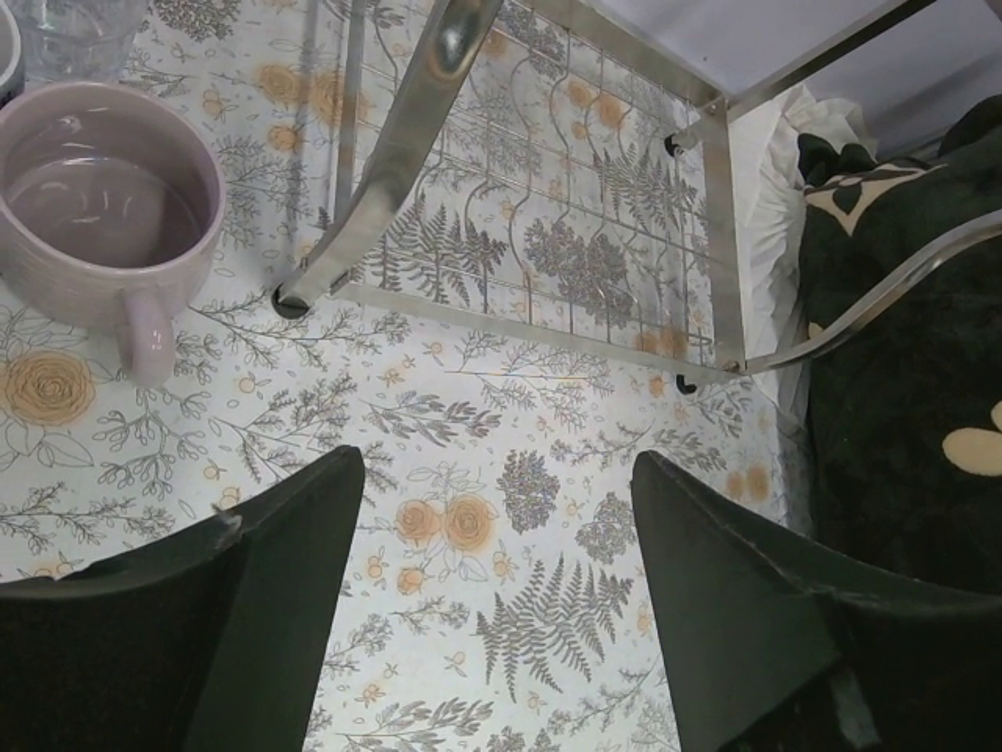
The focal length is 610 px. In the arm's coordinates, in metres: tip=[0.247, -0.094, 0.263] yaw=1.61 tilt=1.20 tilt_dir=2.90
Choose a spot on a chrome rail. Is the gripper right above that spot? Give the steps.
Chrome rail: at (457, 27)
Going straight down, the gripper lands at: (243, 498)
Gap right in the image ≈ 0.007 m
Gap up in the image ≈ 0.158 m
Image right, in the arm's axes = (cos(yaw), sin(yaw)) = (cos(1.61), sin(1.61)) = (-0.039, 0.999)
Image up, in the arm's axes = (-sin(yaw), cos(yaw)) = (-0.999, -0.039)
Move = gap right * image right + gap up * image up = 0.007 * (-0.039, 0.999) + 0.158 * (-0.999, -0.039) = (-0.158, 0.001) m
Goal = tip + move = (0.247, -0.094) + (-0.158, 0.001) = (0.089, -0.093) m
Distance to move = sqrt((-0.158)^2 + 0.001^2) = 0.158 m
Lined up (within 0.02 m)? 0.158 >= 0.02, so no
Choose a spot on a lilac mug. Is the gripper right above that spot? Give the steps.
Lilac mug: at (113, 188)
Going straight down, the gripper lands at: (243, 498)
Gap right in the image ≈ -0.088 m
Gap up in the image ≈ 0.165 m
Image right, in the arm's axes = (cos(yaw), sin(yaw)) = (cos(1.61), sin(1.61)) = (-0.039, 0.999)
Image up, in the arm's axes = (-sin(yaw), cos(yaw)) = (-0.999, -0.039)
Move = gap right * image right + gap up * image up = -0.088 * (-0.039, 0.999) + 0.165 * (-0.999, -0.039) = (-0.161, -0.094) m
Goal = tip + move = (0.247, -0.094) + (-0.161, -0.094) = (0.086, -0.188) m
Distance to move = sqrt((-0.161)^2 + (-0.094)^2) = 0.186 m
Lined up (within 0.02 m)? 0.186 >= 0.02, so no
